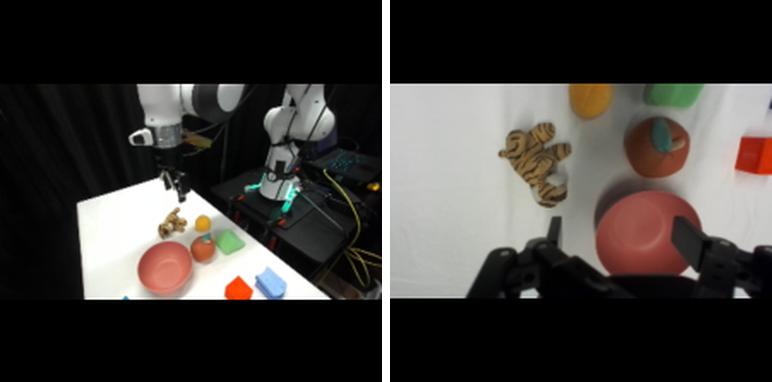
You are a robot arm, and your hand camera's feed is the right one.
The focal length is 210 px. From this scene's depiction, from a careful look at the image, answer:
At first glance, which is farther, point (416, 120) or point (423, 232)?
point (423, 232)

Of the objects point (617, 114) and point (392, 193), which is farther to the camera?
point (392, 193)

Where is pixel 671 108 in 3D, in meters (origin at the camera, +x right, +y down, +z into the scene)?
(0.151, -0.143, 0.344)

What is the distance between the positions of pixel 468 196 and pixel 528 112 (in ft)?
0.646

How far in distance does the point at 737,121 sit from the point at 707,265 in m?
0.369

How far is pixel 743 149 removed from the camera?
35.1cm

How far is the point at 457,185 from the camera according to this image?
387 mm

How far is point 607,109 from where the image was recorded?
1.136 feet

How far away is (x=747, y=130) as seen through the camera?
1.155 feet

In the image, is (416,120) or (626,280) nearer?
(626,280)

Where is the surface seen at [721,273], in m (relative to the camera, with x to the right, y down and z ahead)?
(0.054, 0.031, 0.080)

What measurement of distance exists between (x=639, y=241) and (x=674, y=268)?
0.076 metres

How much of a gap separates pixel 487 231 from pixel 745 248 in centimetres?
52.0

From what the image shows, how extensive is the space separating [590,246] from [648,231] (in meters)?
0.119

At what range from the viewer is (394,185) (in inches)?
15.28

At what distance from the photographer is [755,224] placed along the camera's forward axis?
402mm

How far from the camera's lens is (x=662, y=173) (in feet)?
1.034

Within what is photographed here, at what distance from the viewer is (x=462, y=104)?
1.137 ft

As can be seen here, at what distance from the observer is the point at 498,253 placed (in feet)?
0.332

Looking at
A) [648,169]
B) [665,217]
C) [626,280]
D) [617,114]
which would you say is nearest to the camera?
[626,280]

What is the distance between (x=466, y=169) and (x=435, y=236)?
161 mm

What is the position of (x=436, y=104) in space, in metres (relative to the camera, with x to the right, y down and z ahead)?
(-0.244, -0.150, 0.347)

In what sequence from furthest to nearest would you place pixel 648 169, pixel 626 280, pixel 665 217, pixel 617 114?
pixel 665 217
pixel 617 114
pixel 648 169
pixel 626 280
